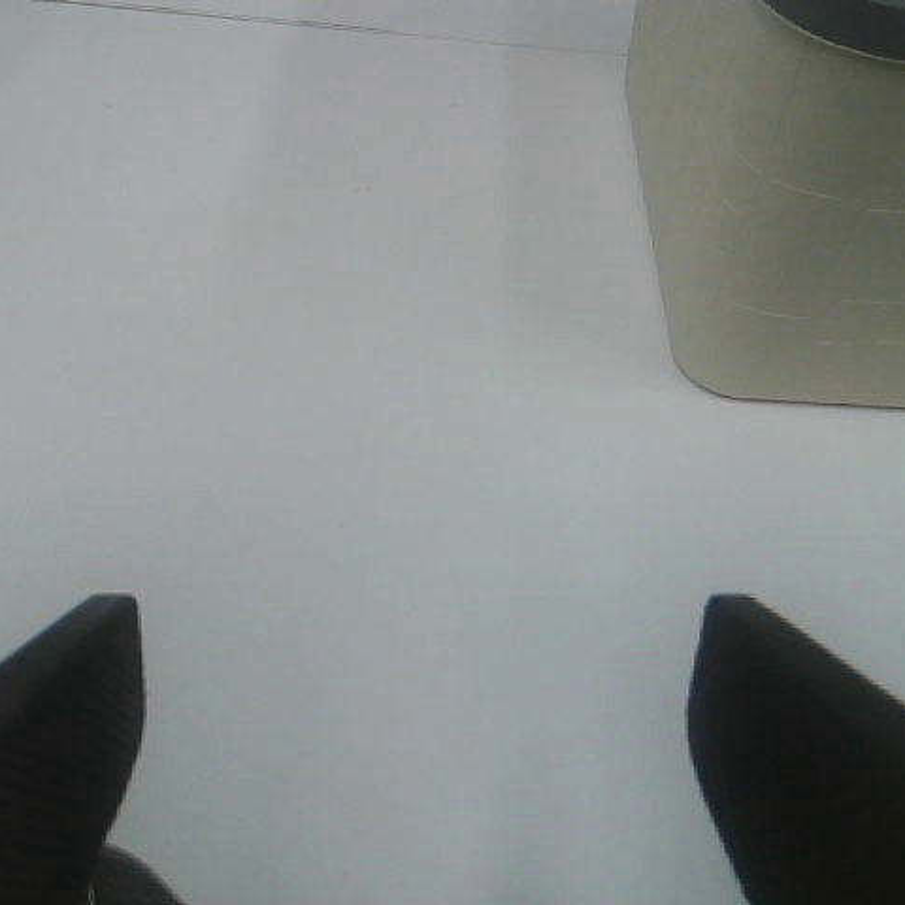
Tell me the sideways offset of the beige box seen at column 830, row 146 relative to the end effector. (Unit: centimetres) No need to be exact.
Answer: 16 cm to the right
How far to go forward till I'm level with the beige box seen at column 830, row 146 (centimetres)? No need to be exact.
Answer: 26 cm
